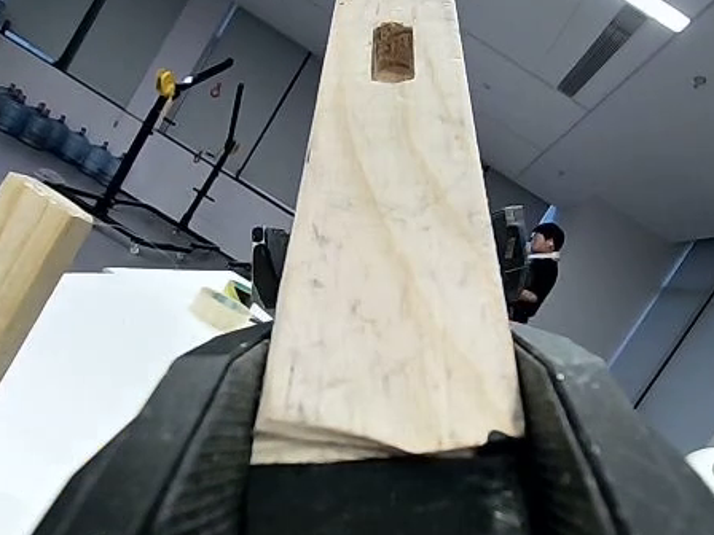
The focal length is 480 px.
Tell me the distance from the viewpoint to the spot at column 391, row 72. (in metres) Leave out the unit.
0.118
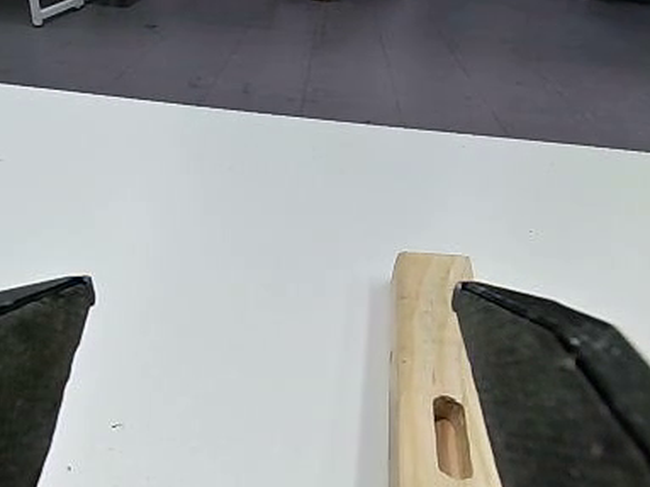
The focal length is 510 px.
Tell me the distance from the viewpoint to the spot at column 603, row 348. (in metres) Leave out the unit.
0.066
